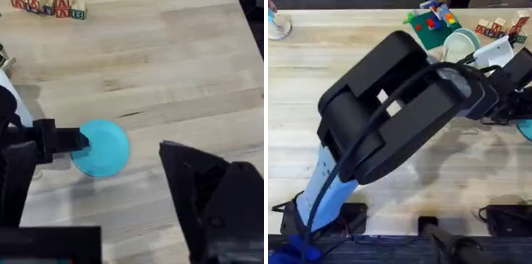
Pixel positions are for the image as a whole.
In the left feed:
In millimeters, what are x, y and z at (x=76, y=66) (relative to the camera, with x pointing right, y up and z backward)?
(-121, 142, -567)

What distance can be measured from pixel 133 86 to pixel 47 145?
26.8cm

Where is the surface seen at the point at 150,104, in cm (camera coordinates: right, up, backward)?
(3.8, 5.8, -57.8)

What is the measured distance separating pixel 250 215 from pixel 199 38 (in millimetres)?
597

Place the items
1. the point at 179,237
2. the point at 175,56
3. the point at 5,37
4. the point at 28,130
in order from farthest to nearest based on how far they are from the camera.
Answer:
the point at 175,56 > the point at 5,37 > the point at 179,237 > the point at 28,130

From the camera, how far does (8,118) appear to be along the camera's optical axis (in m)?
0.29

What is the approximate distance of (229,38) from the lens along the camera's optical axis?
0.67 m

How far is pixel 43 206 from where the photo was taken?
0.48m

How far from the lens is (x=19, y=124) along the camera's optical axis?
320mm

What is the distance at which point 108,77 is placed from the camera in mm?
575

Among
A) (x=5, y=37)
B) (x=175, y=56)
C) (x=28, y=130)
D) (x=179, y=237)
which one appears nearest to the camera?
(x=28, y=130)

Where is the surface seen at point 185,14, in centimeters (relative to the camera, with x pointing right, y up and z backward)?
(12.7, 28.3, -66.2)

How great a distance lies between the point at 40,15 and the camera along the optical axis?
58.4 centimetres

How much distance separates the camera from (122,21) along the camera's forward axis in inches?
24.45

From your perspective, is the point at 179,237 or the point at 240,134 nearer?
the point at 179,237

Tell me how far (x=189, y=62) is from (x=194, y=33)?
0.265 ft

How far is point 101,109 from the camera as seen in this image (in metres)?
0.55

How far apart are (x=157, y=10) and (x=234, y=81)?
0.796 ft

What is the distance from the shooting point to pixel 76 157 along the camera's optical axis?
50.9 cm

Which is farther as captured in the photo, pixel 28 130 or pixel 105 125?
pixel 105 125

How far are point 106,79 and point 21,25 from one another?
0.745 ft

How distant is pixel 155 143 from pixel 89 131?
13.5 cm

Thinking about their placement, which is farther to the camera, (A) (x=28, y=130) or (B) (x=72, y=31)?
(B) (x=72, y=31)
